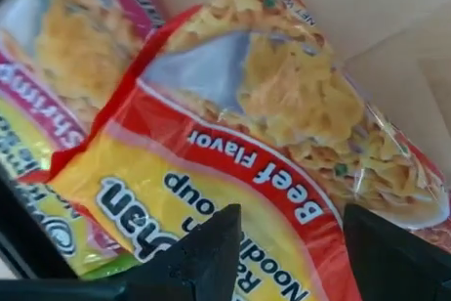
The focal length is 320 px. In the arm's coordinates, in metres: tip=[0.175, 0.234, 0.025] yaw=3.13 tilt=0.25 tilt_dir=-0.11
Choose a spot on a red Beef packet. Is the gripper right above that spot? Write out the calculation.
Red Beef packet: at (269, 167)
Spot straight below the gripper: (291, 215)
Offset right in the picture: about -0.008 m
Offset up in the picture: about 0.017 m
Picture right, in the arm's axes = (cos(yaw), sin(yaw)) = (cos(3.13), sin(3.13)) = (-1.000, 0.012)
Picture up, in the arm's axes = (-sin(yaw), cos(yaw)) = (-0.012, -1.000)
Move = offset right * picture right + offset up * picture up = -0.008 * (-1.000, 0.012) + 0.017 * (-0.012, -1.000) = (0.008, -0.017) m
New position = tip + move = (0.175, 0.234) + (0.008, -0.017) = (0.183, 0.217) m
Distance to move = sqrt(0.008^2 + (-0.017)^2) = 0.019 m
Lined up (within 0.02 m)? 0.019 < 0.02, so yes
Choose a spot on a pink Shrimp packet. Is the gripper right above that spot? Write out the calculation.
Pink Shrimp packet: at (40, 79)
Spot straight below the gripper: (291, 215)
Offset right in the picture: about -0.108 m
Offset up in the picture: about 0.044 m
Picture right, in the arm's axes = (cos(yaw), sin(yaw)) = (cos(3.13), sin(3.13)) = (-1.000, 0.012)
Picture up, in the arm's axes = (-sin(yaw), cos(yaw)) = (-0.012, -1.000)
Move = offset right * picture right + offset up * picture up = -0.108 * (-1.000, 0.012) + 0.044 * (-0.012, -1.000) = (0.107, -0.045) m
New position = tip + move = (0.175, 0.234) + (0.107, -0.045) = (0.282, 0.189) m
Distance to move = sqrt(0.107^2 + (-0.045)^2) = 0.116 m
Lined up (within 0.02 m)? 0.116 >= 0.02, so no
